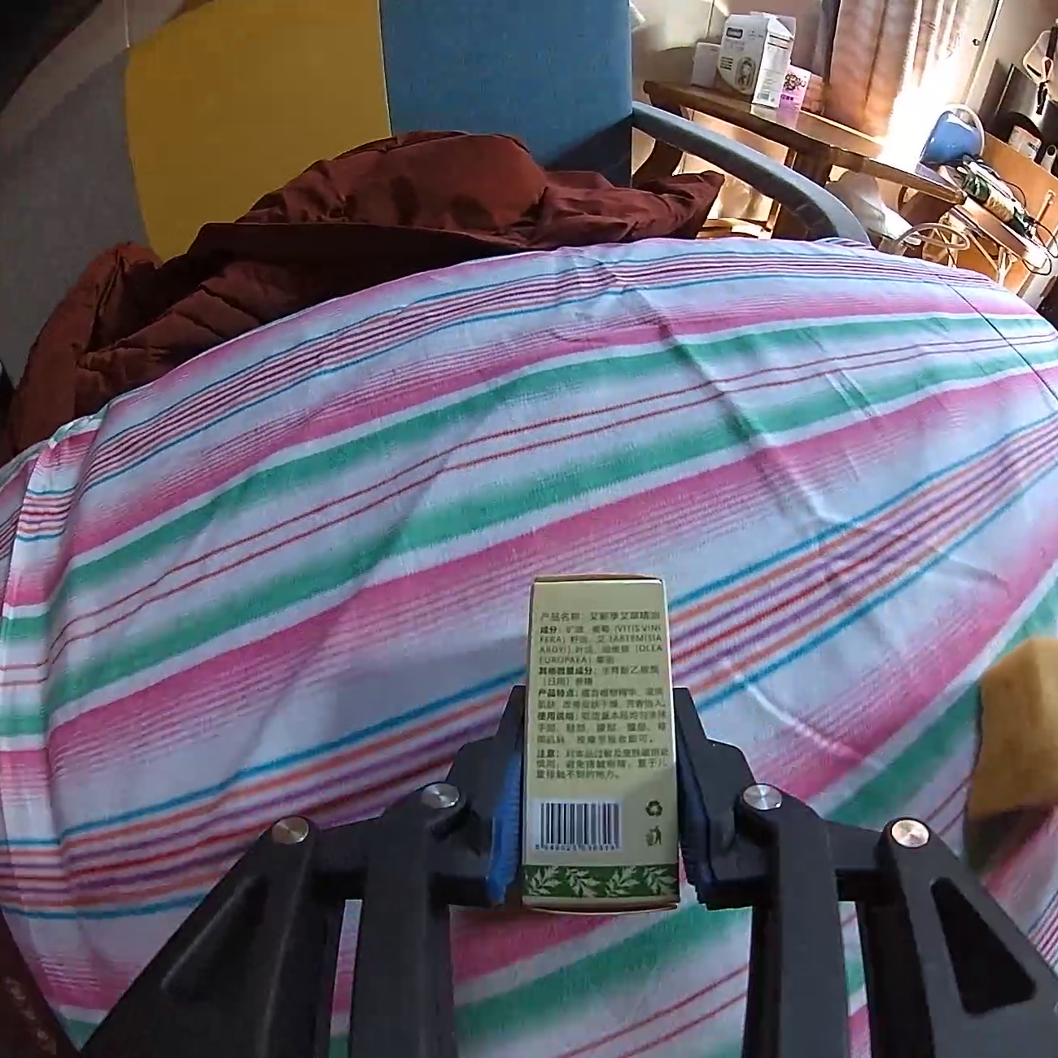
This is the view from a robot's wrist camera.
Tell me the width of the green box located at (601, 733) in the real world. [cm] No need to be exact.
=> 3
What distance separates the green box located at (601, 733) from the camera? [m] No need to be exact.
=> 0.09
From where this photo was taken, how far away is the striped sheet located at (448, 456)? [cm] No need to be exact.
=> 16
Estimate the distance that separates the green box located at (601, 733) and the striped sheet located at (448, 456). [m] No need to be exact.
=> 0.11
